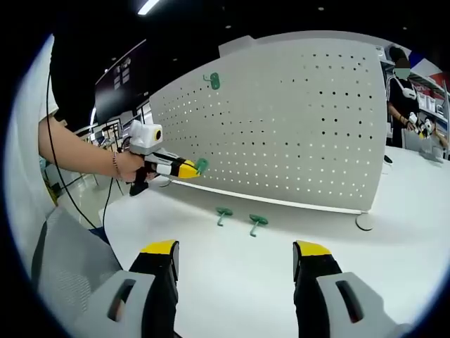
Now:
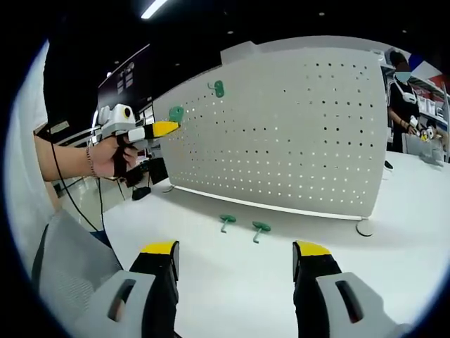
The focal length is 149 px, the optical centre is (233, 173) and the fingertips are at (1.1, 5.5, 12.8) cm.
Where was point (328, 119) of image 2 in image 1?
[326, 110]
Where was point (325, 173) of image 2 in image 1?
[324, 165]
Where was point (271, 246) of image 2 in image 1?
[268, 240]
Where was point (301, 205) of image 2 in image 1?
[299, 197]
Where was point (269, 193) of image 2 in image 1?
[266, 185]
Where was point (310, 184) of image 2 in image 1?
[308, 176]
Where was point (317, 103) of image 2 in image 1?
[314, 93]
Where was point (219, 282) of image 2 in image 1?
[216, 277]
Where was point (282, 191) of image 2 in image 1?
[279, 184]
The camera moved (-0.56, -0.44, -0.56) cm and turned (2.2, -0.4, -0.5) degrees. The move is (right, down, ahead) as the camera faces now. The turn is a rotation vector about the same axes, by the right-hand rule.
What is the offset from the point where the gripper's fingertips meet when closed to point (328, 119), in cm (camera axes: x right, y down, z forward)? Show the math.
Match in image 1: (326, 110)
Lens distortion: too large to triangulate
Depth by eye ≈ 22.8 cm
Right of the camera ≈ 18.1 cm
Down from the camera ≈ -10.2 cm
Offset = (right, down, depth) - fingertips = (18.1, -10.2, 22.8) - (1.1, 5.5, 12.8) = (17.0, -15.7, 10.0) cm
Between the fingers? no
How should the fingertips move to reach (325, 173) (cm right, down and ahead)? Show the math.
Match in image 1: (324, 165)
Lens distortion: too large to triangulate
Depth by eye ≈ 26.9 cm
Right of the camera ≈ 19.4 cm
Down from the camera ≈ 0.1 cm
Offset = (right, down, depth) - fingertips = (19.4, 0.1, 26.9) - (1.1, 5.5, 12.8) = (18.3, -5.4, 14.1) cm
Between the fingers? no
